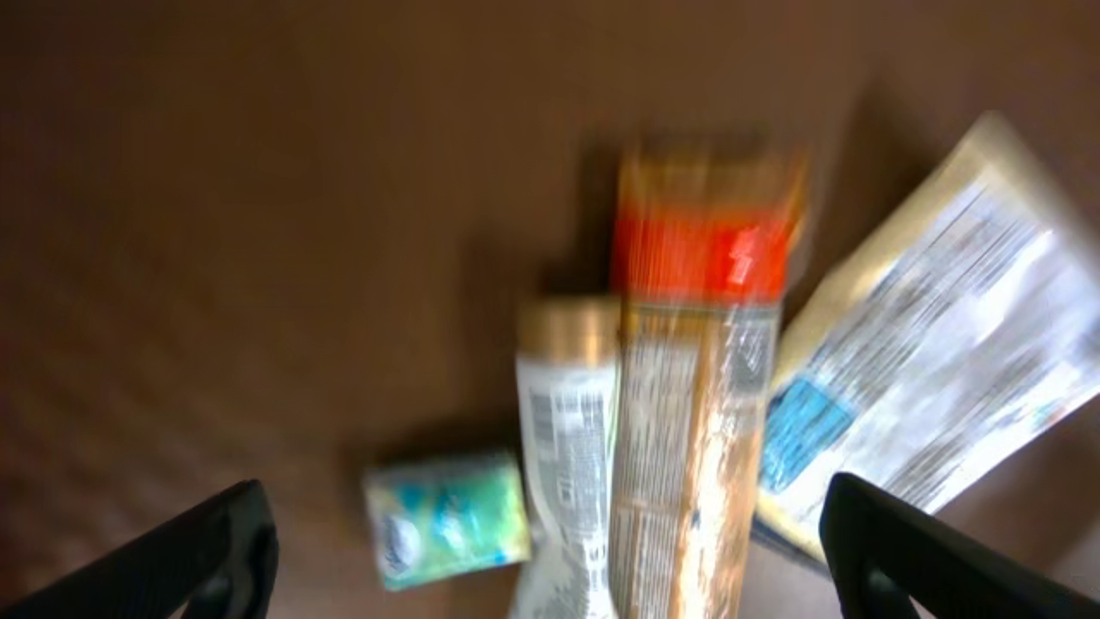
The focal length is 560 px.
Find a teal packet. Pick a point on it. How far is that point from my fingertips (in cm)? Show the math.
Where the fingertips would meet: at (545, 508), depth: about 9.5 cm
Teal packet: at (444, 504), depth: about 27.1 cm
Ahead = object depth - fingertip depth = 27.1 - 9.5 = 17.6 cm
Right of the fingertips: about -5.1 cm
Down from the fingertips: about 6.1 cm
Total distance = sqrt(ahead^2 + right^2 + down^2) = sqrt(17.6^2 + (-5.1)^2 + 6.1^2) = 19.3 cm
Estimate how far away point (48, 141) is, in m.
0.251
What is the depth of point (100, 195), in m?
0.257
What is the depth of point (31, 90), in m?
0.247
